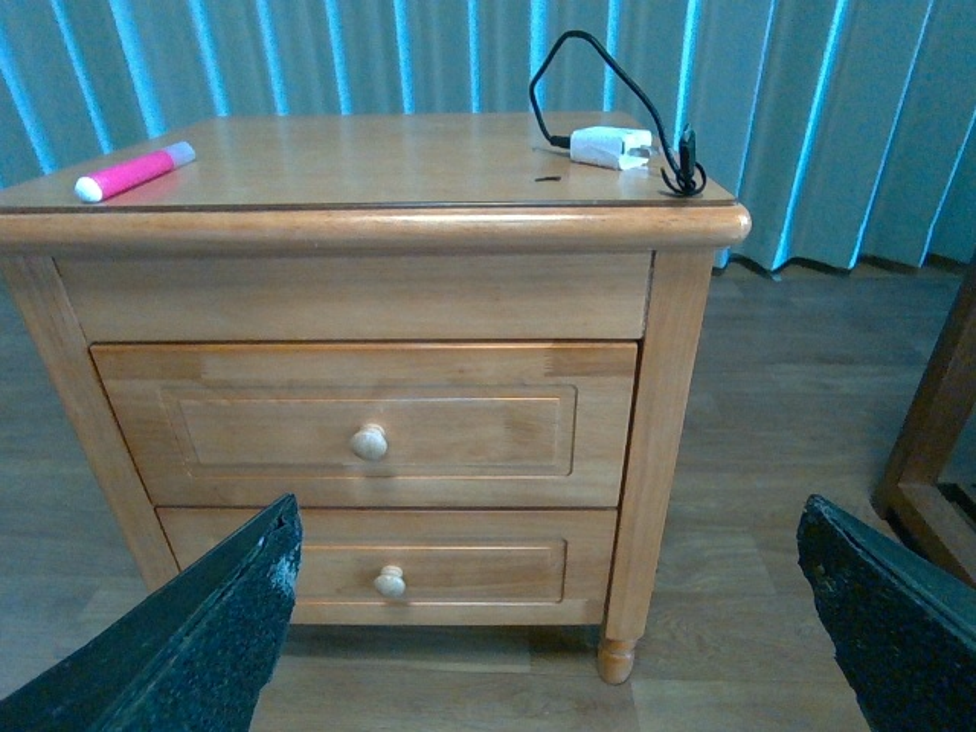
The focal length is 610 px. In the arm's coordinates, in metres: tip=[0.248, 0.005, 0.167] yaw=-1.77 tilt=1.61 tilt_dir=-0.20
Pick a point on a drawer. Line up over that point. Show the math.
Drawer: pixel (244, 427)
Spot straight below the gripper: below the image
Offset right in the image ≈ -0.194 m
Offset up in the image ≈ 0.296 m
Image right, in the arm's axes = (cos(yaw), sin(yaw)) = (cos(-1.77), sin(-1.77)) = (-0.198, -0.980)
Image up, in the arm's axes = (-sin(yaw), cos(yaw)) = (0.980, -0.198)
Move = offset right × image right + offset up × image up = -0.194 × (-0.198, -0.980) + 0.296 × (0.980, -0.198) = (0.328, 0.132) m
Goal = tip + move = (0.248, 0.005) + (0.328, 0.132) = (0.576, 0.137) m
Distance to move = √(0.328² + 0.132²) = 0.354 m
Lined up to begin with (within 0.02 m)? 0.354 ≥ 0.02, so no
